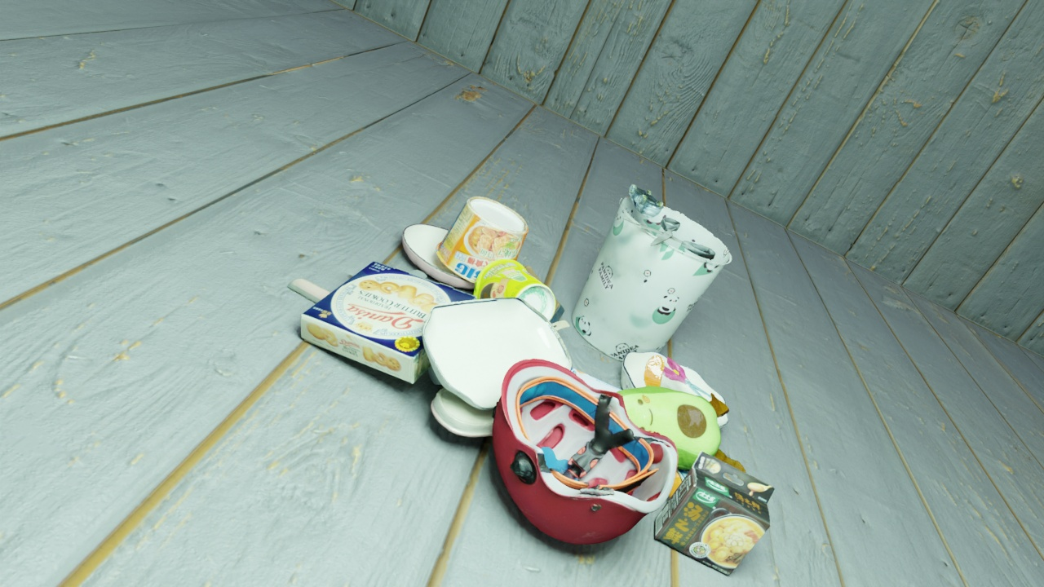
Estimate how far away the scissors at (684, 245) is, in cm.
126.9
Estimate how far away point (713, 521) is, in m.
0.957
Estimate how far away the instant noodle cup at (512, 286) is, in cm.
125.1
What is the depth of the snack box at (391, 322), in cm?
106.2
